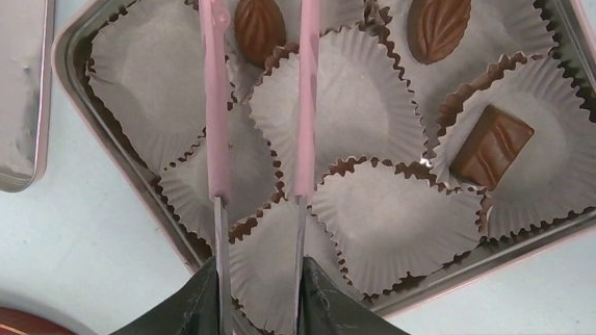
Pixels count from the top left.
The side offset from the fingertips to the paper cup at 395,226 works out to seven centimetres right.
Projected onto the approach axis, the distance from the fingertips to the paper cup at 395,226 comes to five centimetres.
